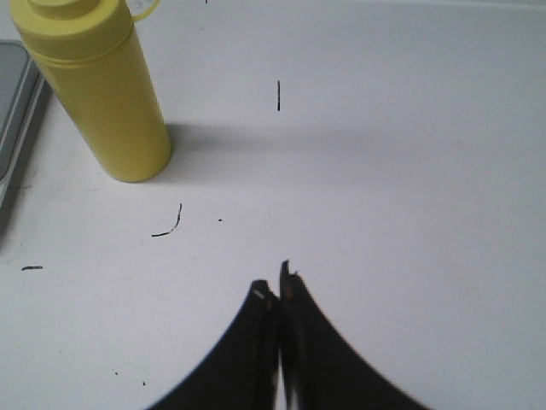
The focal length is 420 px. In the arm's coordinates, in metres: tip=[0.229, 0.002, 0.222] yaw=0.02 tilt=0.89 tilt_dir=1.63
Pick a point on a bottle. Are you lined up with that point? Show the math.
Bottle: at (82, 43)
Where the gripper would land, going straight down: (294, 387)
Error right in the picture ≈ -0.105 m
Error up in the picture ≈ 0.160 m
Picture right, in the arm's axes = (cos(yaw), sin(yaw)) = (cos(0.02), sin(0.02)) = (1.000, 0.020)
Picture up, in the arm's axes = (-sin(yaw), cos(yaw)) = (-0.020, 1.000)
Move = error right · picture right + error up · picture up = -0.105 · (1.000, 0.020) + 0.160 · (-0.020, 1.000) = (-0.108, 0.158) m
New position = tip + move = (0.229, 0.002) + (-0.108, 0.158) = (0.121, 0.160) m
Distance to move = √((-0.108)² + 0.158²) = 0.191 m
Lined up (within 0.02 m)? 0.191 ≥ 0.02, so no
